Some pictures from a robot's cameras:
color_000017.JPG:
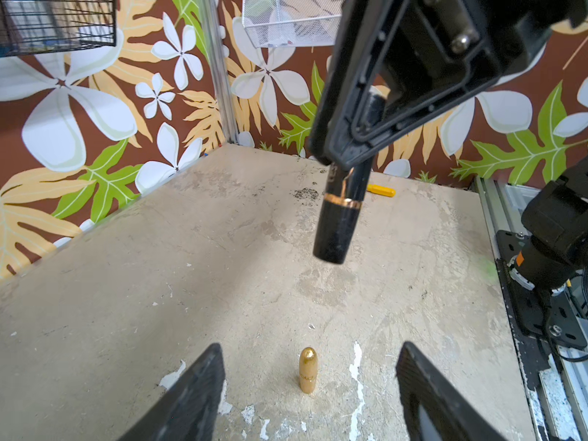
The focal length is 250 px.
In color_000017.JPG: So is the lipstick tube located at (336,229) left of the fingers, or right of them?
Right
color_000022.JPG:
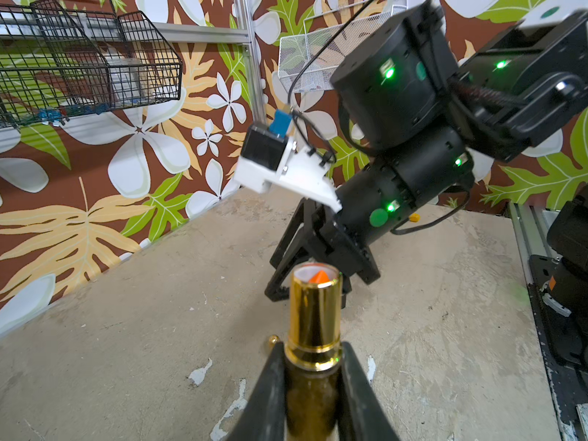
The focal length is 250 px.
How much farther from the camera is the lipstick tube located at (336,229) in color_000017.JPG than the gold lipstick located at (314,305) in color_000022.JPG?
5.0 centimeters
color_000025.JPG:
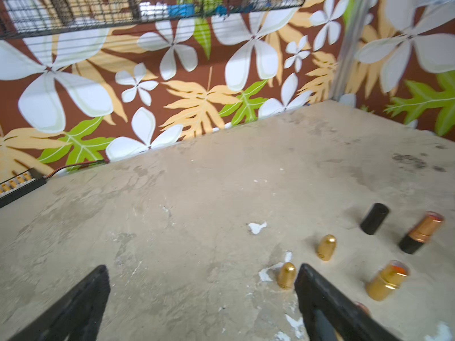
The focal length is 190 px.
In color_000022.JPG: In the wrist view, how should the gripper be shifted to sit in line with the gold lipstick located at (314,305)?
Left: 0.0 centimeters, up: 3.5 centimeters
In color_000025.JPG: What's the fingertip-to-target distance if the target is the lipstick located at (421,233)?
32.8 centimeters
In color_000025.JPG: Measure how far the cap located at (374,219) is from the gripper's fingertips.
31.4 centimeters
